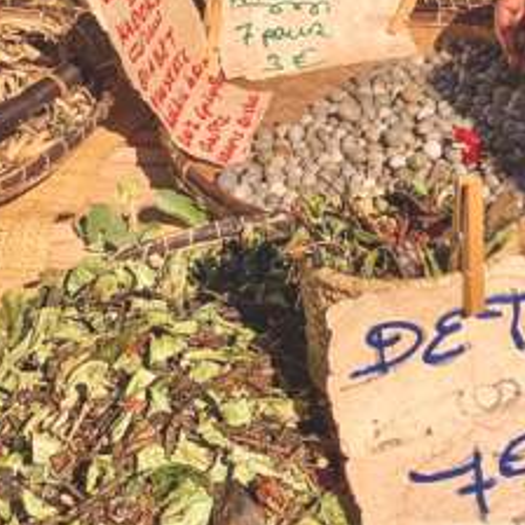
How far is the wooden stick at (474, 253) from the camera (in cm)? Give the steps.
Opposite edges: (473, 173), (472, 316)
Real size ~ 16.1 cm
Size in the image = sqrt((473 - 472)**2 + (316 - 173)**2) = 143 px
Focal length ~ 1330 px
Depth = focal length * real size / size in the image = 1330 * 16.1 / 143 = 149.7 cm
